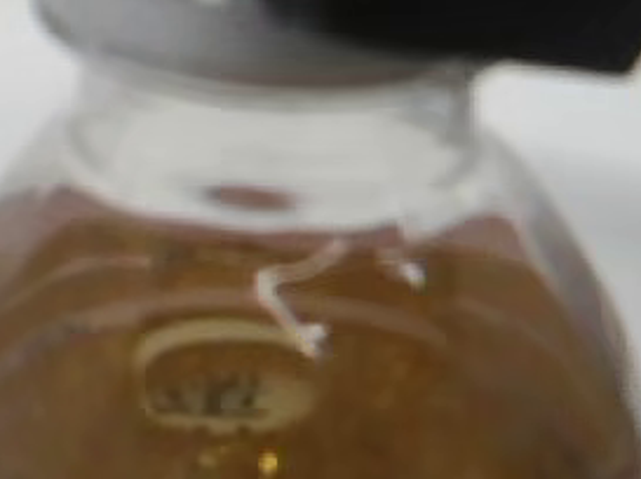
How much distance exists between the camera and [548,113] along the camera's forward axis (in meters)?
0.473

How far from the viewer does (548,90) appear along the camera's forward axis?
1.616ft

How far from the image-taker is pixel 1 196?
377 millimetres

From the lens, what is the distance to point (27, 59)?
47.3 centimetres

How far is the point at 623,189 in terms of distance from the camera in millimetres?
427
